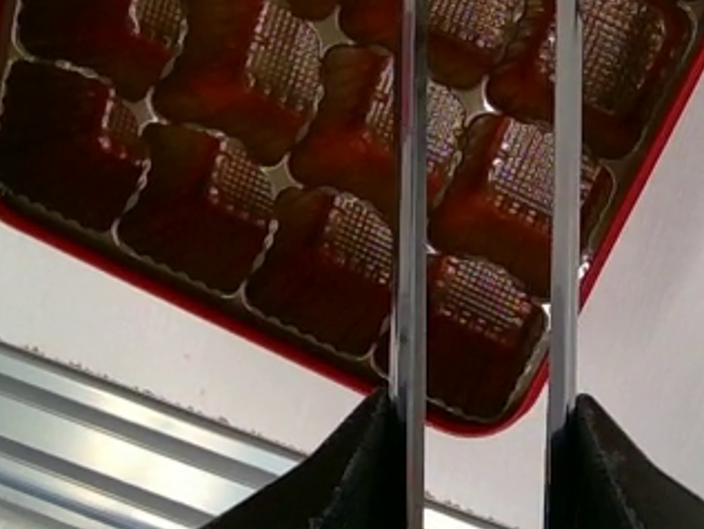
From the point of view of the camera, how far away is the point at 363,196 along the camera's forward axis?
263 millimetres

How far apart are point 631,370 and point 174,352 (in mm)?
171

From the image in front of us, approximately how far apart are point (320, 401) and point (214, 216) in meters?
0.08

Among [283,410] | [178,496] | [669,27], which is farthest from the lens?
[178,496]

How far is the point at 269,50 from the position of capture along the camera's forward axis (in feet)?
0.93

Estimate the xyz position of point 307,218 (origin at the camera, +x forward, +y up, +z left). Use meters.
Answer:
(0.274, 0.014, 0.013)

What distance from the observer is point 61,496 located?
0.39m

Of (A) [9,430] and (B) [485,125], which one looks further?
(A) [9,430]

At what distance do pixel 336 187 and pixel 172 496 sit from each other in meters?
0.17

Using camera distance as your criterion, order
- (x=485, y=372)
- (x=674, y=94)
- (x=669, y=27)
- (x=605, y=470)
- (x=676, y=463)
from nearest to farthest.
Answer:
(x=605, y=470) < (x=674, y=94) < (x=669, y=27) < (x=485, y=372) < (x=676, y=463)

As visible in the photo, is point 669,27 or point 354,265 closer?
point 669,27

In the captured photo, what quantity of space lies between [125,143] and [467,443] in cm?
15.9

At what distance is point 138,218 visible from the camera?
10.92 inches

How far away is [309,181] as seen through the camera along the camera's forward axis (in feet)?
0.83

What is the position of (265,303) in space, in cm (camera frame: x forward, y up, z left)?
(26.5, -1.2, 2.5)

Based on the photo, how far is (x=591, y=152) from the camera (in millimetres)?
225

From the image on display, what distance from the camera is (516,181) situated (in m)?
0.27

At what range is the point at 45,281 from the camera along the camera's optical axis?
1.156 feet

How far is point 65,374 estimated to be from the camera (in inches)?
14.31

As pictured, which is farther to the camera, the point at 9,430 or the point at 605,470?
the point at 9,430

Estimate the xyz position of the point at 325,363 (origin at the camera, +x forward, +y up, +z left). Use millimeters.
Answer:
(255, -29, 7)

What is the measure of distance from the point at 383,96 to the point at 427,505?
6.14 inches

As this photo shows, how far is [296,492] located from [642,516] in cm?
3.8
